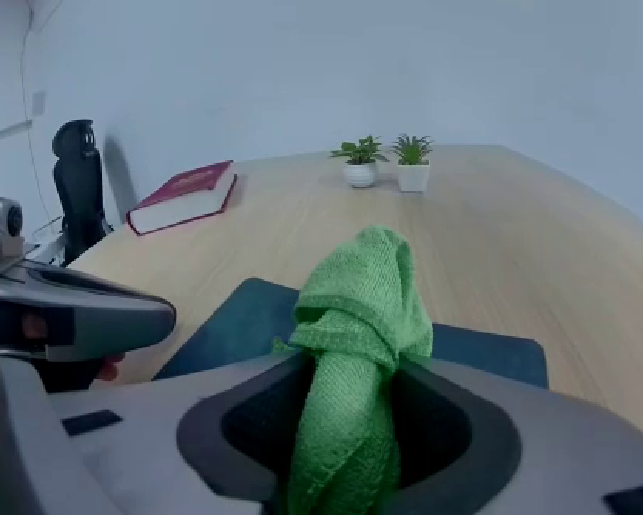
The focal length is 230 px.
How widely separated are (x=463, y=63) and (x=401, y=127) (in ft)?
1.036

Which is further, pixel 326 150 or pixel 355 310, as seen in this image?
pixel 326 150

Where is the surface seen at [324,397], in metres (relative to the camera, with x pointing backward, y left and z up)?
(-0.078, 0.000, -0.050)

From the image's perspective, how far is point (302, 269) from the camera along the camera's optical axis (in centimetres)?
22.9

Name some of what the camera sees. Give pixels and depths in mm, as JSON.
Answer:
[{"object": "cloth", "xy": [356, 316], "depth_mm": 89}]

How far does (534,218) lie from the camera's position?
0.753 feet

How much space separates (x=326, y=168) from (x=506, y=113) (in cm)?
70.1

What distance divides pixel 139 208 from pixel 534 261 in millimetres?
563

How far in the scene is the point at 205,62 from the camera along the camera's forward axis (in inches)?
28.81

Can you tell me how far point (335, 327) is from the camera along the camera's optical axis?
0.293 feet

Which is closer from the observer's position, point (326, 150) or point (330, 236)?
point (330, 236)

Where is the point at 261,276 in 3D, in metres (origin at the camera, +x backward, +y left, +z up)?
(-0.229, 0.059, -0.019)

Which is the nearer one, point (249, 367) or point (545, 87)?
point (249, 367)

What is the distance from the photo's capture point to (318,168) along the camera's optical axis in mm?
566

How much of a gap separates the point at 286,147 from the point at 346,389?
92.4 centimetres

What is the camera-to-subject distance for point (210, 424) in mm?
51

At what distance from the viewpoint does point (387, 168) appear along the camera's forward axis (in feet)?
1.598

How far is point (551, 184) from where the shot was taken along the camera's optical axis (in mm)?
311
